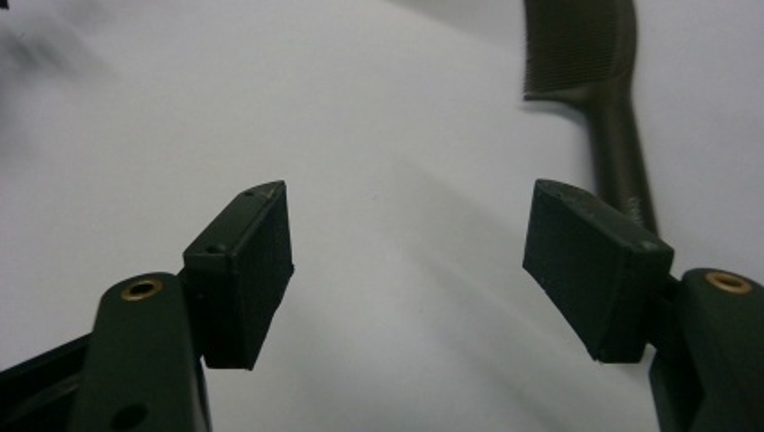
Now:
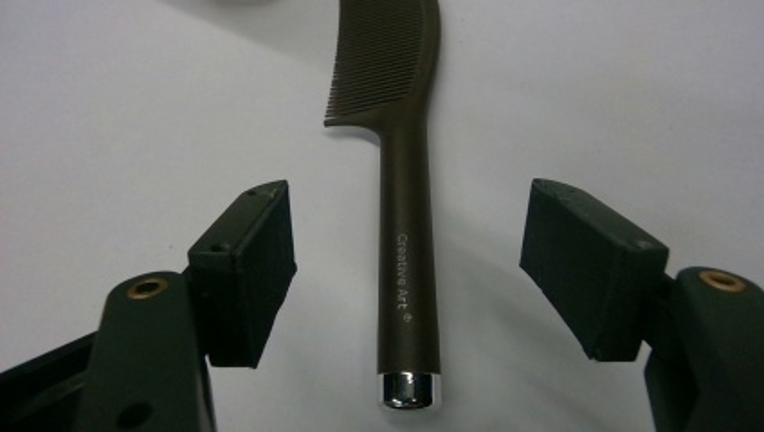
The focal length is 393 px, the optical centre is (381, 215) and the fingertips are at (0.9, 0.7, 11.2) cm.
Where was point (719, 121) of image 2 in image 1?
out of view
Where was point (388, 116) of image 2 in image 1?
[592, 95]
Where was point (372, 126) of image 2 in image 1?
[574, 104]
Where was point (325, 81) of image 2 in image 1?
[515, 61]
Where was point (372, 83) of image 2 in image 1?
[571, 63]
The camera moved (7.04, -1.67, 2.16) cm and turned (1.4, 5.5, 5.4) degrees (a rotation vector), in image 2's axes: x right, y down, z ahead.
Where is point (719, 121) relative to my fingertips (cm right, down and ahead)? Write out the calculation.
In image 1: out of view, so can't triangulate
Depth ≈ 14.4 cm
Right of the camera = (x − centre x) × depth ÷ focal length = (719 − 381) × 14.4 ÷ 393 = 12.4 cm
Down from the camera = (y − centre y) × depth ÷ focal length = (121 − 215) × 14.4 ÷ 393 = -3.4 cm
From the fingertips = (right, down, depth) − fingertips = (12.4, -3.4, 14.4) − (0.9, 0.7, 11.2) = (11.5, -4.1, 3.2) cm
Between the fingers? no
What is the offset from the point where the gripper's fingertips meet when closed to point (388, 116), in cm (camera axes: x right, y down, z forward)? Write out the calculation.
In image 1: (592, 95)
Lens distortion: small
With the camera's turn undone = (592, 95) rotated by (-1.4, -5.5, -5.4) degrees = (533, 94)
Parallax in x = 533 − 388 = 145 px
Pixels from centre = 533 − 381 = 152 px
Depth = (focal length × move right − pixels from centre × move ahead) ÷ parallax = (393 × 7.04 − 152 × 2.16) ÷ 145 = (2766.72 − 328.32) ÷ 145 = 2438.4 ÷ 145 = 16.8 cm
Right of the camera = (x − centre x) × depth ÷ focal length = (388 − 381) × 16.8 ÷ 393 = 0.3 cm
Down from the camera = (y − centre y) × depth ÷ focal length = (116 − 215) × 16.8 ÷ 393 = -4.2 cm
From the fingertips = (right, down, depth) − fingertips = (0.3, -4.2, 16.8) − (0.9, 0.7, 11.2) = (-0.6, -4.9, 5.6) cm
Between the fingers? no
